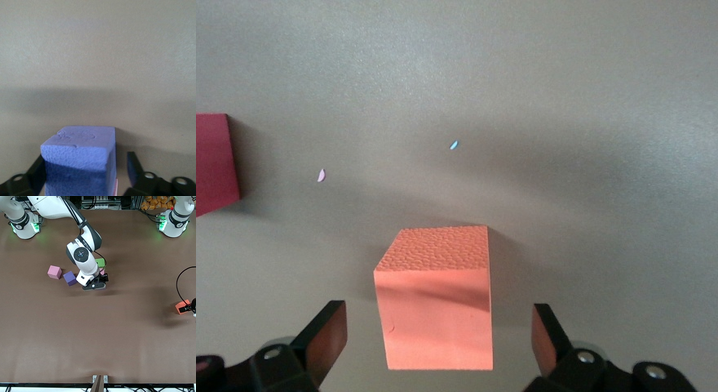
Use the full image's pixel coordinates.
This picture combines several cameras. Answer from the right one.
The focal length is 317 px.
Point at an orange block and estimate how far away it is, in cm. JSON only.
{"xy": [433, 306], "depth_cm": 16.4}
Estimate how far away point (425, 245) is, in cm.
19.1
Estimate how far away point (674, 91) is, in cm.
18.1
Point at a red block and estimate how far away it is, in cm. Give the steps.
Location: (214, 164)
Edge pixels: (217, 113), (217, 209)
Apparent size = 209 - 113 = 96 px
True size ≈ 6.0 cm
Distance = focal length · true size / apparent size = 317 · 6.0 / 96 = 19.8 cm
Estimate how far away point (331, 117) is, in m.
0.20
